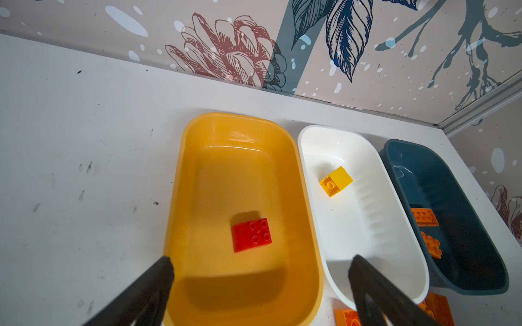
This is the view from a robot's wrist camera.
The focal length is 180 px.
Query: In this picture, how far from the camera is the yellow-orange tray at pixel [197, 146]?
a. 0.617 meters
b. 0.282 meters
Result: b
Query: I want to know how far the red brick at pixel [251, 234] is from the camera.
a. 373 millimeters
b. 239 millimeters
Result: b
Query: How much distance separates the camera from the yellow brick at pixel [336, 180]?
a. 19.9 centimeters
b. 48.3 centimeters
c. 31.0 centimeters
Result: c
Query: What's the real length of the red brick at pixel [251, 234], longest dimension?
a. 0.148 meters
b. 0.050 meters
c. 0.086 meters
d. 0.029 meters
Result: b
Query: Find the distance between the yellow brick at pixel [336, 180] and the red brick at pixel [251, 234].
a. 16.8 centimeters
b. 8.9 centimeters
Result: a
